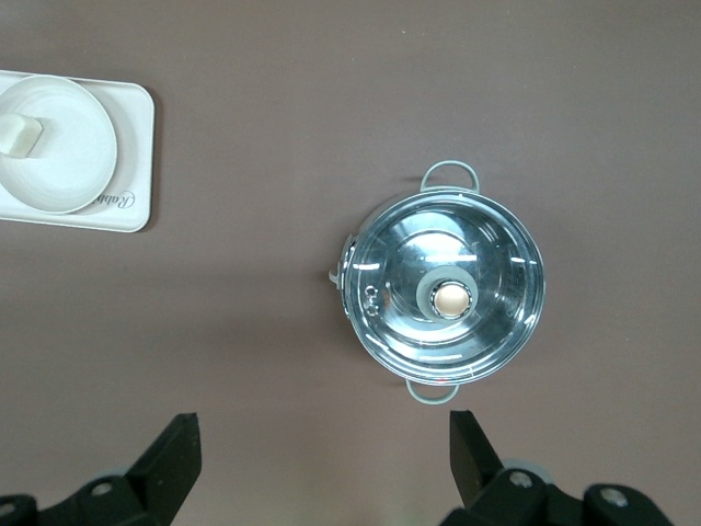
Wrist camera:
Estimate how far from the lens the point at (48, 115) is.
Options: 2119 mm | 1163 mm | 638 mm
638 mm

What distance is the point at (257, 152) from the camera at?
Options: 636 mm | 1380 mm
636 mm

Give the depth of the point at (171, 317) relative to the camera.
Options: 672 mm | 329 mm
672 mm

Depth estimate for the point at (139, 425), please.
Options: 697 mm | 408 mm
697 mm

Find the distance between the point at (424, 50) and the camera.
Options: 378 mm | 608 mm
608 mm

